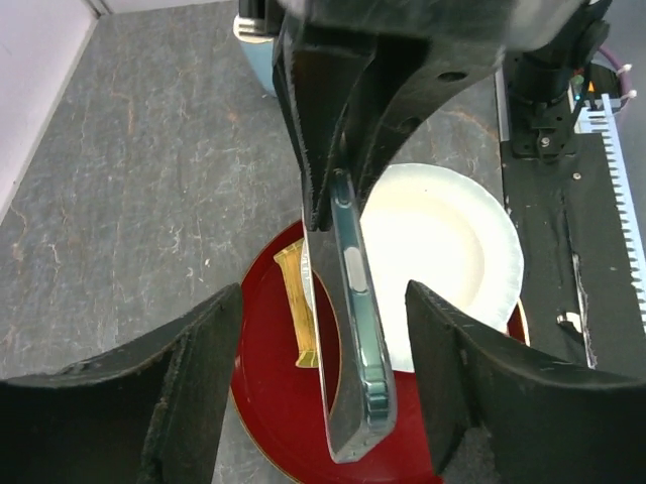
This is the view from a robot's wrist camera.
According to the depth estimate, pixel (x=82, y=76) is 68.9 cm from the camera.
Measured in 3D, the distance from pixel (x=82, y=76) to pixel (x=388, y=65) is 76.4 cm.
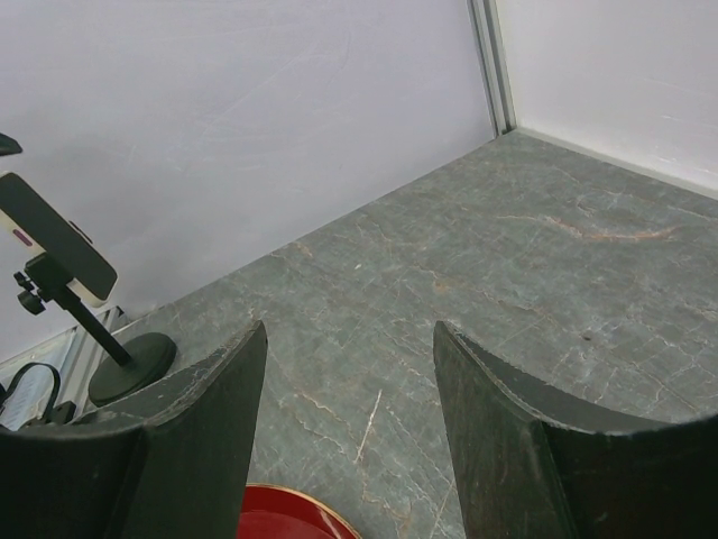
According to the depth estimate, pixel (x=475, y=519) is 10.3 cm from the camera.
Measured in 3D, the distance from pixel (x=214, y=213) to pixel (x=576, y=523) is 69.7 cm.
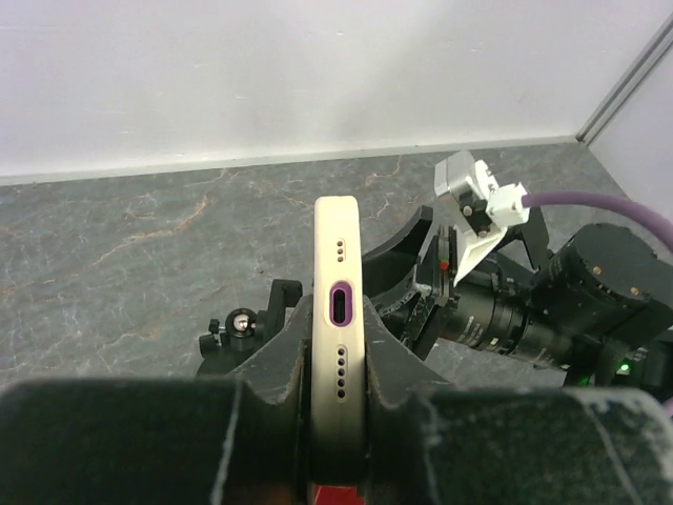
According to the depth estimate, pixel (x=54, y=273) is 51.0 cm from the camera.
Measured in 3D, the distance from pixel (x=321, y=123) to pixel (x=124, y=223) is 33.6 cm.
